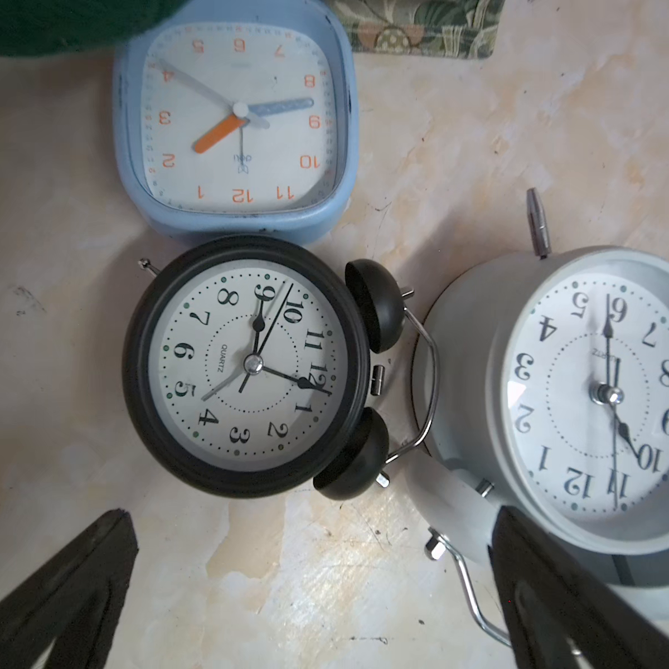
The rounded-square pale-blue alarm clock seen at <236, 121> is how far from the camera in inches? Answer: Around 5.8 inches.
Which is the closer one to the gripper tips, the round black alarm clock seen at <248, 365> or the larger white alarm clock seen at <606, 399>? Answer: The round black alarm clock.
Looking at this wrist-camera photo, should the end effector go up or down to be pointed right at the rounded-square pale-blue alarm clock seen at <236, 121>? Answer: Up.
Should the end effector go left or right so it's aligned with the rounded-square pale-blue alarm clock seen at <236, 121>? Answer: Left.
